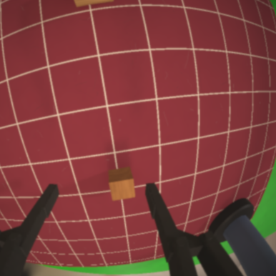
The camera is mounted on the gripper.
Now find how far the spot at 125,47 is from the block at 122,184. 112 mm.
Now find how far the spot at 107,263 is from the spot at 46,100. 266 mm.
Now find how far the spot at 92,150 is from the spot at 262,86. 215 mm.
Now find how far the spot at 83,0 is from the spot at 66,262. 348 mm.
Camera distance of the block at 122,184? 130 mm.
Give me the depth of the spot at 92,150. 137 mm.
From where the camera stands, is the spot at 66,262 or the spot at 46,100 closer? The spot at 46,100.
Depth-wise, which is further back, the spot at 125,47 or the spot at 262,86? The spot at 262,86.
